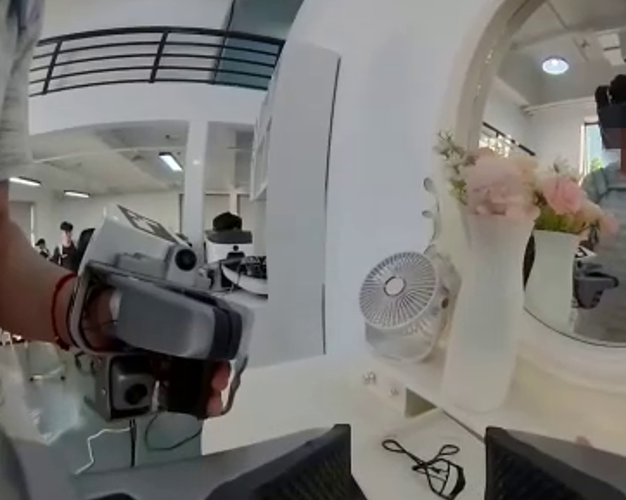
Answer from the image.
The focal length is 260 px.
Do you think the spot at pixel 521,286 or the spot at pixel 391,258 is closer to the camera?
The spot at pixel 521,286.
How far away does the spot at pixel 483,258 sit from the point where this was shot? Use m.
Approximately 0.244m.
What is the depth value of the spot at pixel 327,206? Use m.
Approximately 1.189m.
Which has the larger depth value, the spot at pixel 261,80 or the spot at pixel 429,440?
The spot at pixel 261,80.
